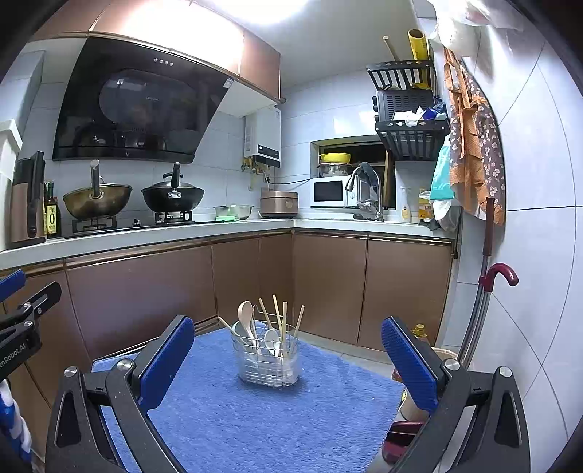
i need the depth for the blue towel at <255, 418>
Roughly 34.2cm.
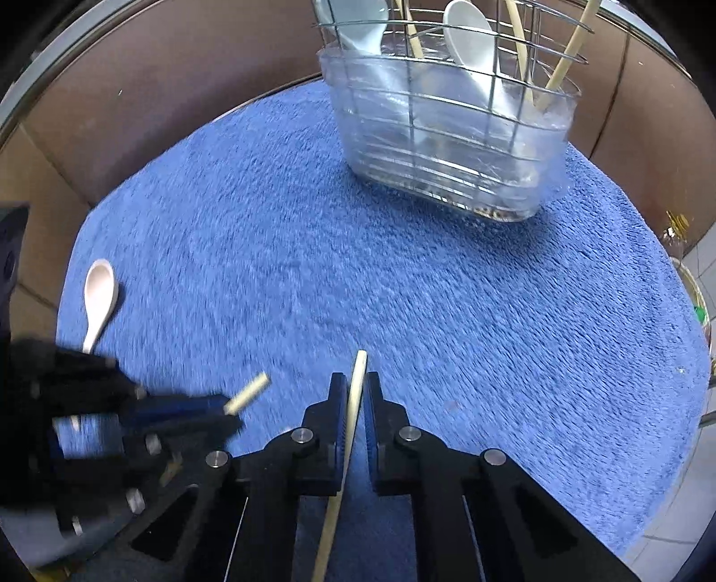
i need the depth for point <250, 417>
Roughly 12.2cm.
